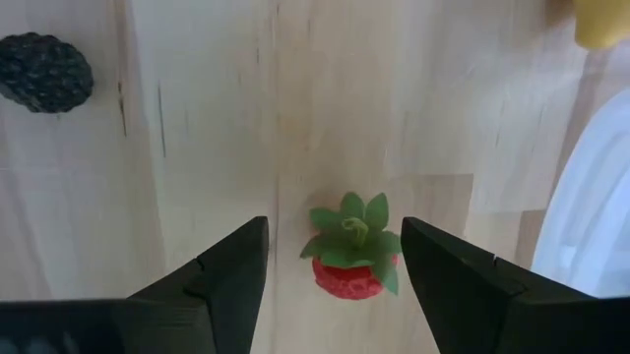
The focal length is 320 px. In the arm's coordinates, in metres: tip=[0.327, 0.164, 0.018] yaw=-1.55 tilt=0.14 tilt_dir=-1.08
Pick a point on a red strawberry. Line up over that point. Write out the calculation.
Red strawberry: at (350, 265)
Spot straight below the gripper: (330, 202)
Error right in the picture ≈ 0.003 m
Error up in the picture ≈ -0.014 m
Picture right, in the arm's axes = (cos(yaw), sin(yaw)) = (cos(-1.55), sin(-1.55)) = (0.021, -1.000)
Picture up, in the arm's axes = (-sin(yaw), cos(yaw)) = (1.000, 0.021)
Move = error right · picture right + error up · picture up = 0.003 · (0.021, -1.000) + (-0.014) · (1.000, 0.021) = (-0.014, -0.003) m
New position = tip + move = (0.327, 0.164) + (-0.014, -0.003) = (0.313, 0.161) m
Length of the move = √((-0.014)² + (-0.003)²) = 0.014 m
Lined up to begin with (within 0.02 m)? 0.014 < 0.02, so yes
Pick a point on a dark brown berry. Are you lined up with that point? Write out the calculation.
Dark brown berry: at (44, 72)
Spot straight below the gripper: (330, 202)
Error right in the picture ≈ -0.086 m
Error up in the picture ≈ 0.051 m
Picture right, in the arm's axes = (cos(yaw), sin(yaw)) = (cos(-1.55), sin(-1.55)) = (0.021, -1.000)
Picture up, in the arm's axes = (-sin(yaw), cos(yaw)) = (1.000, 0.021)
Move = error right · picture right + error up · picture up = -0.086 · (0.021, -1.000) + 0.051 · (1.000, 0.021) = (0.049, 0.087) m
New position = tip + move = (0.327, 0.164) + (0.049, 0.087) = (0.376, 0.251) m
Length of the move = √(0.049² + 0.087²) = 0.100 m
Lined up (within 0.02 m)? 0.100 ≥ 0.02, so no
